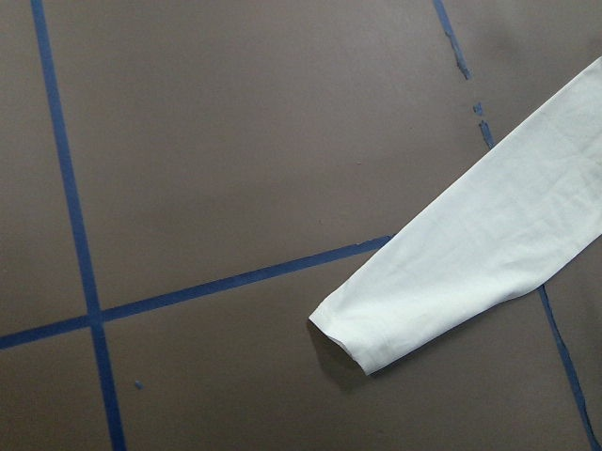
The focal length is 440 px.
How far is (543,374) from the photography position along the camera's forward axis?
0.41m

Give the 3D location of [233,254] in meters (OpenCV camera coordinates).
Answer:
(-0.060, 0.023, 0.386)

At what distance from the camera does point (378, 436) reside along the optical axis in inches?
14.77

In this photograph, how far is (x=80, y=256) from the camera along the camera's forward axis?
36.6 cm

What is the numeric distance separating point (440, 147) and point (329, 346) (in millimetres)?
224

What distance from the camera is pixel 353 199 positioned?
41.4cm

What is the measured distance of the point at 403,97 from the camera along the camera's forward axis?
444 millimetres

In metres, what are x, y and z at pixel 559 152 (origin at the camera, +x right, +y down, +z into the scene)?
(0.271, -0.079, 0.460)

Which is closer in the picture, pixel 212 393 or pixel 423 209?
pixel 212 393

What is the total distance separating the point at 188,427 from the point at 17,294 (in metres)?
0.17

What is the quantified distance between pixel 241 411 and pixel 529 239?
318mm

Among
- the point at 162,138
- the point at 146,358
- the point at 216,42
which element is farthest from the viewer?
the point at 216,42

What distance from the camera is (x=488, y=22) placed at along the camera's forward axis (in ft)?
1.57

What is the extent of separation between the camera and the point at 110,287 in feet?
1.20

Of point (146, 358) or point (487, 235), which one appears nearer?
point (146, 358)

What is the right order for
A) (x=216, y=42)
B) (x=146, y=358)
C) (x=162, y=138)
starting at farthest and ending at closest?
(x=216, y=42) > (x=162, y=138) > (x=146, y=358)

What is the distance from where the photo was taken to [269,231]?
1.296ft

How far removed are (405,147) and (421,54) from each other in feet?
0.35

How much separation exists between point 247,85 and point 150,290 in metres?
0.21

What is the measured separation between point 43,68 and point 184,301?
24.6 cm

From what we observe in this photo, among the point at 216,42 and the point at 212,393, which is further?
the point at 216,42

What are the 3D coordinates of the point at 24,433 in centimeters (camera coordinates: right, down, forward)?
(-21.2, 15.8, 33.3)

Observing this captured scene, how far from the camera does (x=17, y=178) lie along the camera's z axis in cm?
37.0
